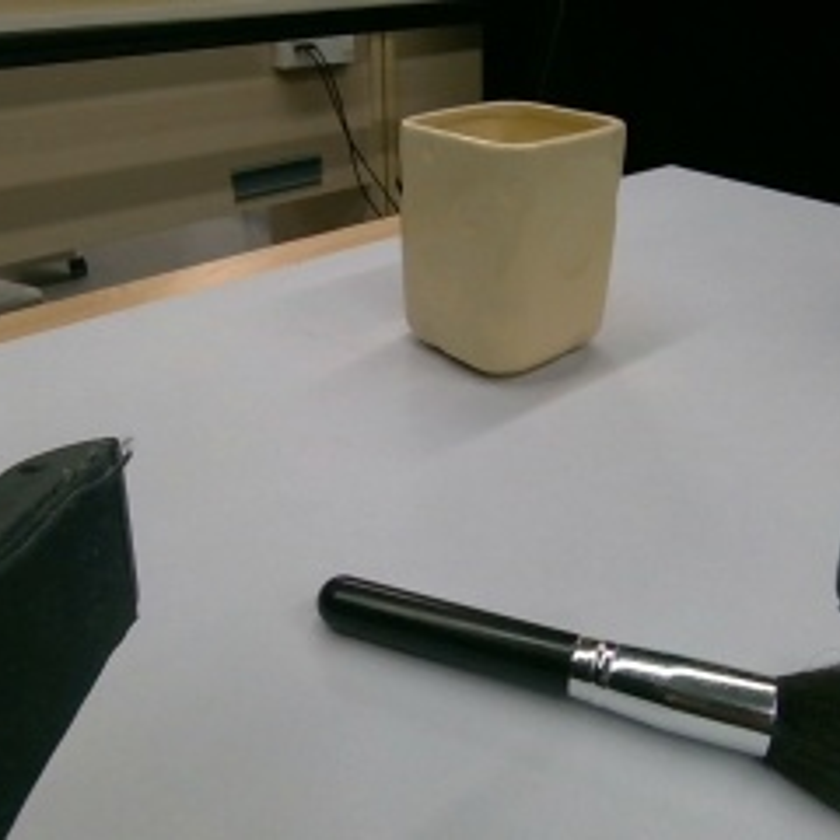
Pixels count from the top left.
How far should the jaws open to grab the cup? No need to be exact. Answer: 97 millimeters, roughly.
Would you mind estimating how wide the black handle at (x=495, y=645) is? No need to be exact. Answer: It measures about 16 millimeters.
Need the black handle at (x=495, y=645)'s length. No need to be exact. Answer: Best guess, 75 millimeters.
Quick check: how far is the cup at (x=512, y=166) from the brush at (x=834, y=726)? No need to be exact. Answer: They're about 224 millimeters apart.
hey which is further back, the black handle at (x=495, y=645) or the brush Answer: The black handle is deeper.
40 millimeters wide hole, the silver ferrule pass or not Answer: Yep
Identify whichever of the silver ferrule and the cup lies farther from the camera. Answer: That would be the cup.
